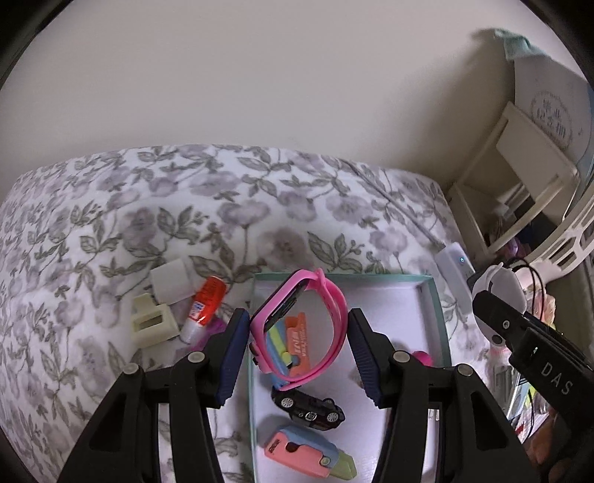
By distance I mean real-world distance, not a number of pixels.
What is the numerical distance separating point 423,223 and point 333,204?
0.561 feet

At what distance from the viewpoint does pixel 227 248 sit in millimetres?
271

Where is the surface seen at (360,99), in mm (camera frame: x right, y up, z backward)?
(112, 273, -320)

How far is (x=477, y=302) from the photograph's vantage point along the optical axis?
118mm

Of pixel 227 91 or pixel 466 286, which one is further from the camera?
pixel 227 91

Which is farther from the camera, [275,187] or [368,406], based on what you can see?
[275,187]

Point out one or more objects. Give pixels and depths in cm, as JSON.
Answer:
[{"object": "red-capped glue tube", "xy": [204, 308], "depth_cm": 21.3}, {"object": "grey floral bedspread", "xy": [149, 208], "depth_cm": 28.1}, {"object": "orange card", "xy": [297, 344], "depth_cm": 20.4}, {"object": "pink-and-blue folding cutter", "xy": [308, 451], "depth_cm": 15.3}, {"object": "cream plastic block", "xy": [152, 325], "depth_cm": 18.6}, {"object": "black toy car", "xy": [310, 407], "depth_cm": 16.9}]

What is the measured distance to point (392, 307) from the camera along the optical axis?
0.865 feet

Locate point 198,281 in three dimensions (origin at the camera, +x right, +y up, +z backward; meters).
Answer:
(-0.111, -0.030, -0.244)

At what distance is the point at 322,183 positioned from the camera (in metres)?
0.356

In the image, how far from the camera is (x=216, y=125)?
34.8 centimetres

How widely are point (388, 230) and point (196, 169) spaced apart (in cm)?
32.0

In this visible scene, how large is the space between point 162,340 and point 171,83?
39.9 cm

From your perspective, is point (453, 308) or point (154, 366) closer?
point (154, 366)

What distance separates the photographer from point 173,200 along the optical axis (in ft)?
0.959

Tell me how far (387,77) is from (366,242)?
0.960 feet

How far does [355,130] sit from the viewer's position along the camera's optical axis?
37.4cm

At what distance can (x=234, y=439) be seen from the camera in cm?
16.6
